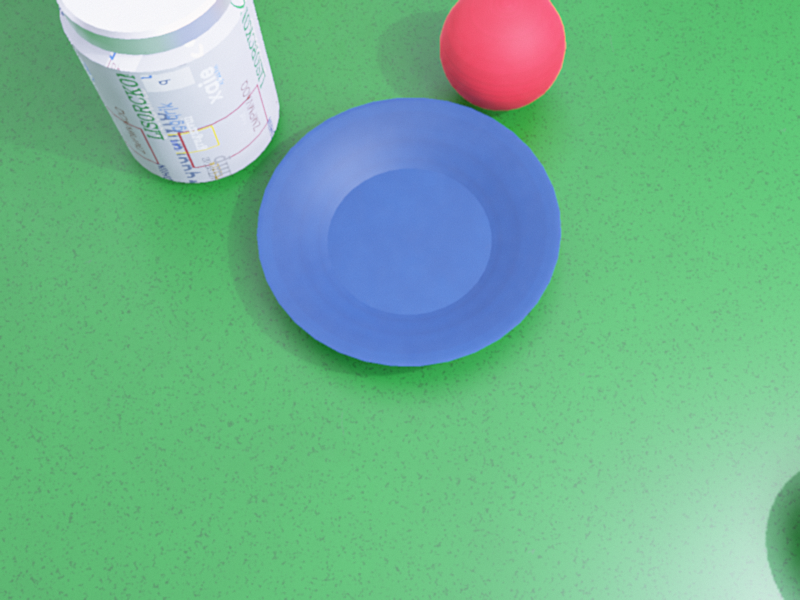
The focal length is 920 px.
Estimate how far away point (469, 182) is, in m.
0.490
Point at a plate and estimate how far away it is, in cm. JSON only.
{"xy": [409, 231], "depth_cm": 48.2}
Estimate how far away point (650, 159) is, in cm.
49.9
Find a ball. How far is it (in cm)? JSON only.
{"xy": [502, 51], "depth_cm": 46.0}
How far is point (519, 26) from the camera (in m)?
0.458
